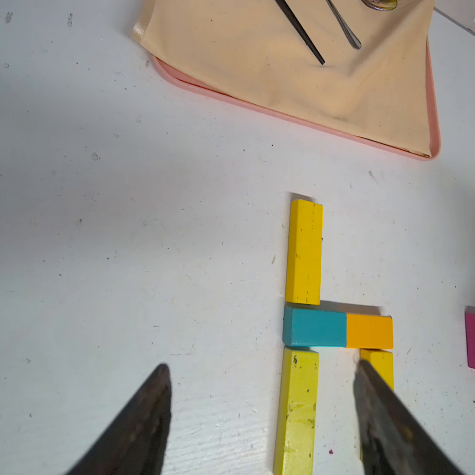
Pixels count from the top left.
- How far is the yellow block at <307, 212> from me, looking through this camera? Report lengths in m.
- 0.282 m
- Could you tell me how far apart the teal block at <310, 327> and the yellow block at <307, 212> really are? Report lengths in m.
- 0.097 m
- how wide the yellow block at <307, 212> is? Report lengths in m.
- 0.033 m
